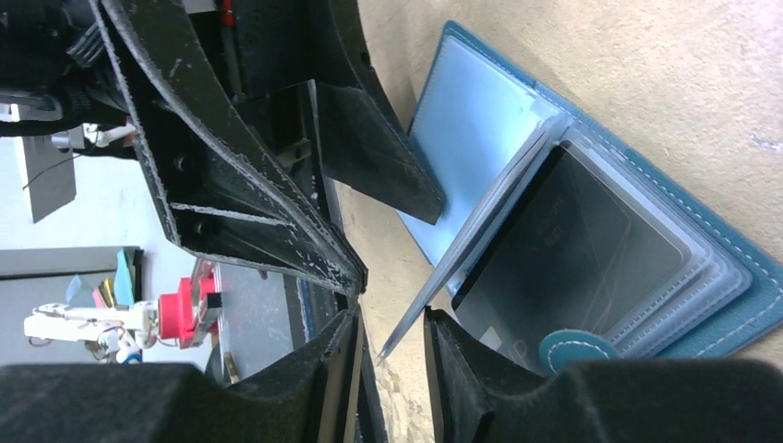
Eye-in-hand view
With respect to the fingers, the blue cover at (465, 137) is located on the right.
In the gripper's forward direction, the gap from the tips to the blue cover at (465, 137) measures 0.068 meters.
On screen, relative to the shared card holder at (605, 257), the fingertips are lower.
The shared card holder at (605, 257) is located 0.075 meters from the end effector's fingertips.
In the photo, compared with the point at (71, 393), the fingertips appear higher.
